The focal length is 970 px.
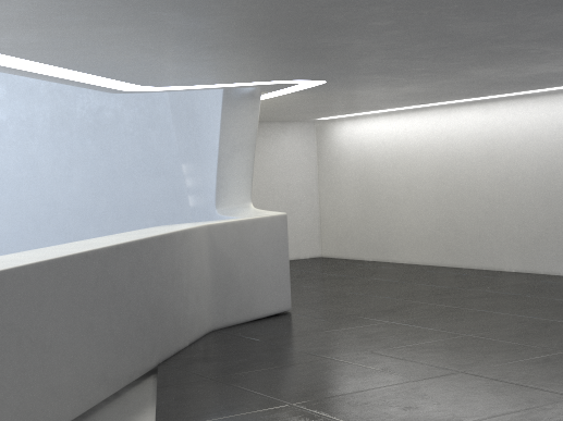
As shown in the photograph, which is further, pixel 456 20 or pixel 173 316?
pixel 173 316

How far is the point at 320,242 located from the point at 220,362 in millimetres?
15120

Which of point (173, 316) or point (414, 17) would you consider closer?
point (414, 17)

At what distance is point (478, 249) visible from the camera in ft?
73.1

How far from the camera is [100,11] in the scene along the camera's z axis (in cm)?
796

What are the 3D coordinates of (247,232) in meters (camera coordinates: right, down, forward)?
(-0.56, 0.36, 15.88)

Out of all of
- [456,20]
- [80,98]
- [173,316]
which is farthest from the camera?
[80,98]

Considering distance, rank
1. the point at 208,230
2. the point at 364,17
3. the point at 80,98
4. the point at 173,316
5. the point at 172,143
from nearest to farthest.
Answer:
the point at 364,17, the point at 173,316, the point at 208,230, the point at 172,143, the point at 80,98

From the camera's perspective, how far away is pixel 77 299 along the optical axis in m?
10.1

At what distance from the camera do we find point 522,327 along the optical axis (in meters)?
14.1

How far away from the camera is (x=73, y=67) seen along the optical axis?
11221mm

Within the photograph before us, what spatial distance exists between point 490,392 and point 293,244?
1689 centimetres

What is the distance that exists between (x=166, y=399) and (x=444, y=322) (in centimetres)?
578

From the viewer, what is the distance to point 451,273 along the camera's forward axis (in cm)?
2167

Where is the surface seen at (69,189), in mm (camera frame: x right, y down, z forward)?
(-4966, -485, 22500)

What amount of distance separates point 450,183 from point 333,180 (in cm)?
461

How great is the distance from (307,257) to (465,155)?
651cm

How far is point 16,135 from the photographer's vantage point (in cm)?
2331

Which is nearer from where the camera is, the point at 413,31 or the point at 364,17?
the point at 364,17

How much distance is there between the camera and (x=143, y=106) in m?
21.2

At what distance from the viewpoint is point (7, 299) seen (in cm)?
858

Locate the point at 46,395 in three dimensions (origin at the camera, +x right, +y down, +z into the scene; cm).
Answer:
(-226, 178, 929)

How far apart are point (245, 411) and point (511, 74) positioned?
857 cm
